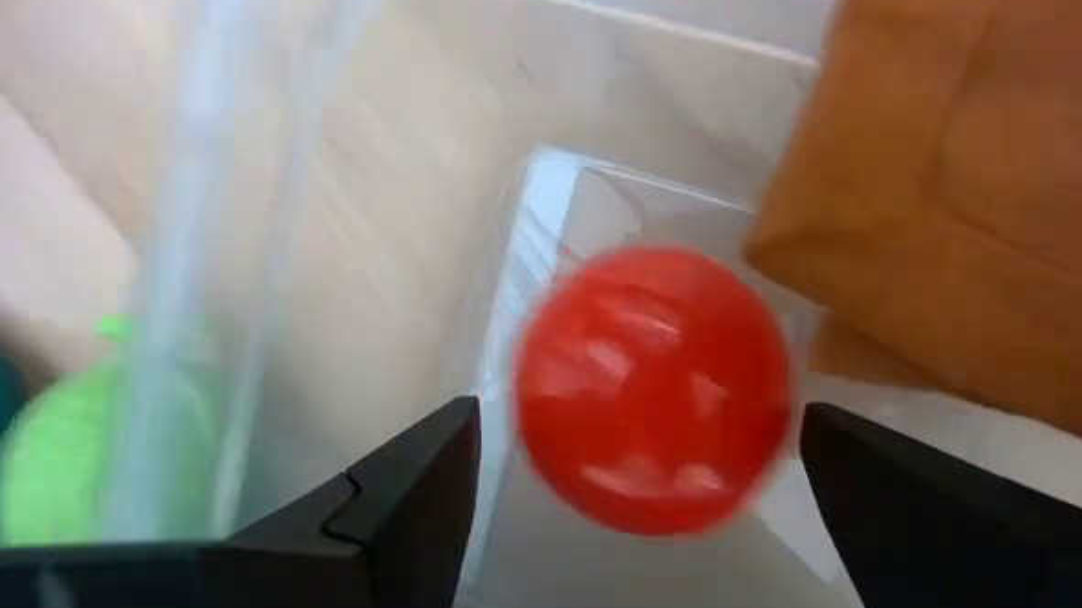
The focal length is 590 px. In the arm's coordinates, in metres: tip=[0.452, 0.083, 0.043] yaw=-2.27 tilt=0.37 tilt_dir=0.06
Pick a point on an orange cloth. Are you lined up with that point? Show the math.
Orange cloth: at (965, 222)
Going straight down, the gripper lands at: (643, 428)
Gap right in the picture ≈ 0.038 m
Gap up in the picture ≈ 0.034 m
Picture right, in the arm's axes = (cos(yaw), sin(yaw)) = (cos(-2.27), sin(-2.27)) = (-0.644, -0.765)
Picture up, in the arm's axes = (-sin(yaw), cos(yaw)) = (0.765, -0.644)
Move = gap right × picture right + gap up × picture up = 0.038 × (-0.644, -0.765) + 0.034 × (0.765, -0.644) = (0.002, -0.051) m
New position = tip + move = (0.452, 0.083) + (0.002, -0.051) = (0.454, 0.032) m
Distance to move = √(0.002² + (-0.051)²) = 0.051 m
Lined up (within 0.02 m)? 0.051 ≥ 0.02, so no
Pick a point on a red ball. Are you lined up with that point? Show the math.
Red ball: at (652, 359)
Going straight down, the gripper lands at: (643, 428)
Gap right in the picture ≈ 0.004 m
Gap up in the picture ≈ 0.016 m
Picture right, in the arm's axes = (cos(yaw), sin(yaw)) = (cos(-2.27), sin(-2.27)) = (-0.644, -0.765)
Picture up, in the arm's axes = (-sin(yaw), cos(yaw)) = (0.765, -0.644)
Move = gap right × picture right + gap up × picture up = 0.004 × (-0.644, -0.765) + 0.016 × (0.765, -0.644) = (0.010, -0.013) m
New position = tip + move = (0.452, 0.083) + (0.010, -0.013) = (0.462, 0.070) m
Distance to move = √(0.010² + (-0.013)²) = 0.016 m
Lined up (within 0.02 m)? 0.016 < 0.02, so yes
